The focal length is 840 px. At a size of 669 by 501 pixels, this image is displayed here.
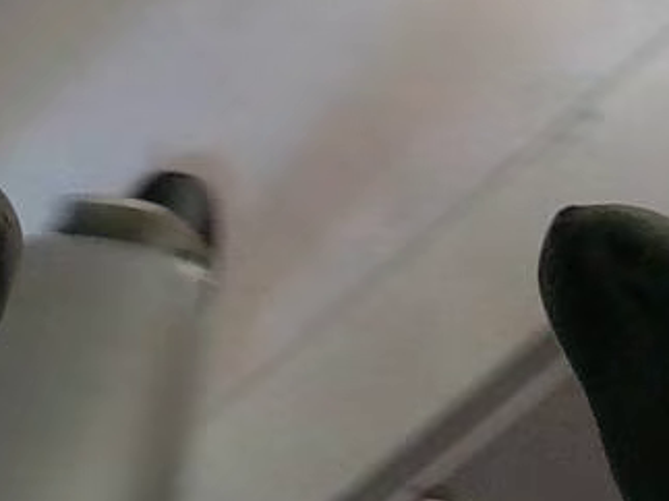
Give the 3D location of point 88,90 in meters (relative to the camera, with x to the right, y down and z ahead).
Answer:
(-0.175, -0.113, 0.572)

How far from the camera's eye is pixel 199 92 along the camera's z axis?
58.7 centimetres

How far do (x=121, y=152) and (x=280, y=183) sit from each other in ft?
0.386

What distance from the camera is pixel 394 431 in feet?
2.192

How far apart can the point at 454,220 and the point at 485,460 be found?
179 mm

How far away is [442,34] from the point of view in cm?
60.6

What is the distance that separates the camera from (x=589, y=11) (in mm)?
616

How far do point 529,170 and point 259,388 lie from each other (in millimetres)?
257

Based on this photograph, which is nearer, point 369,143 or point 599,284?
point 599,284

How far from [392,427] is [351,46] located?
0.289 meters

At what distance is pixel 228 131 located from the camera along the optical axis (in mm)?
596

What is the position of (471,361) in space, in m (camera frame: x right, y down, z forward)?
(0.100, 0.081, 0.667)

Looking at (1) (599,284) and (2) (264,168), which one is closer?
(1) (599,284)

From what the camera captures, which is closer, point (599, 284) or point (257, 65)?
point (599, 284)

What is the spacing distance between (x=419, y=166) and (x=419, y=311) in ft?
0.358

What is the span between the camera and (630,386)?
0.091m

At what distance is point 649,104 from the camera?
64.0cm

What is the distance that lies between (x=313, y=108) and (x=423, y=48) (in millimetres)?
90

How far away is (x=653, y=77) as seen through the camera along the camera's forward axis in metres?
0.635

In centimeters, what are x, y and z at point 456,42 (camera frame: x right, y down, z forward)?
(8.7, -15.0, 60.9)

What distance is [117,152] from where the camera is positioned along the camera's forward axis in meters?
0.589
